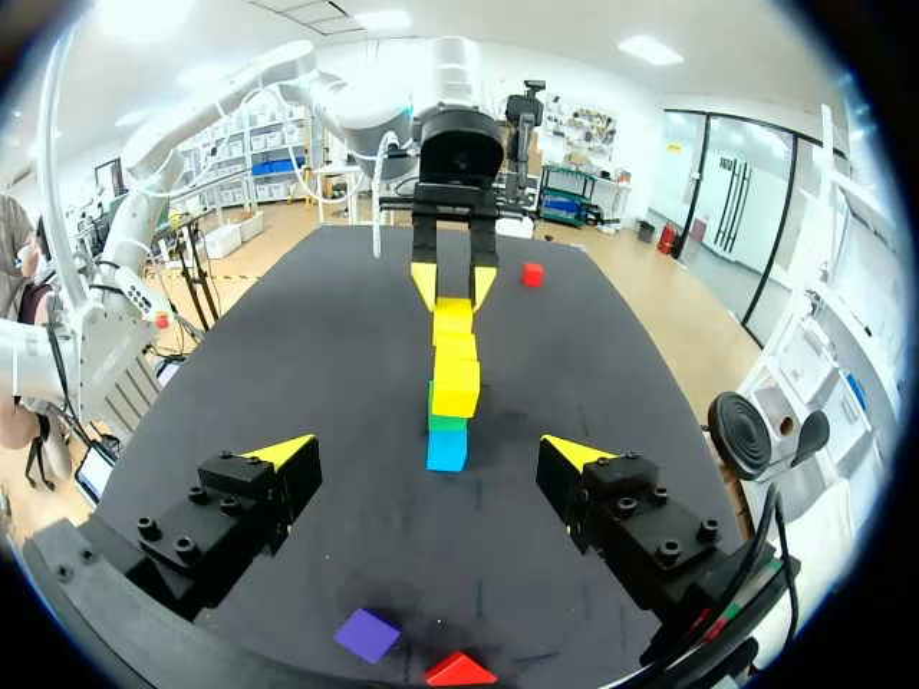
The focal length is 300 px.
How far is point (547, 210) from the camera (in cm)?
360.5
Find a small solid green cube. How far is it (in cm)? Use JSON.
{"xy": [435, 422], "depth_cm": 23.3}
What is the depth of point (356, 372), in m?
0.324
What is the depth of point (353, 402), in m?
0.290
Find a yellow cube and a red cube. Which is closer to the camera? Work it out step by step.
Yellow cube: pixel (457, 376), depth: about 20.6 cm
Red cube: pixel (534, 272), depth: about 49.3 cm
Depths: 20.6 < 49.3
Closer to the camera: yellow cube
